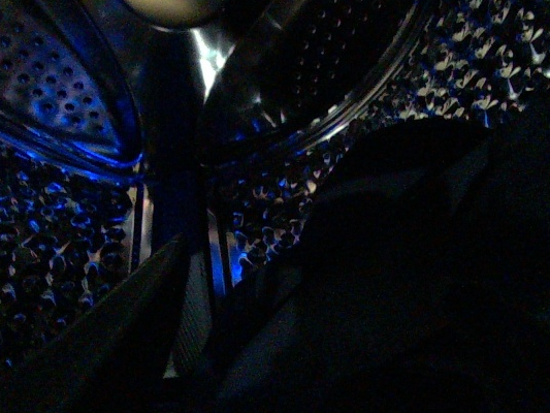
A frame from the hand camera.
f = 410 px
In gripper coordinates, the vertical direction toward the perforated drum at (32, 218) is down.
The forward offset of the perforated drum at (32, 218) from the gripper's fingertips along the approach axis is 21.8 cm.
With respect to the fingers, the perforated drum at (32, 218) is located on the left.
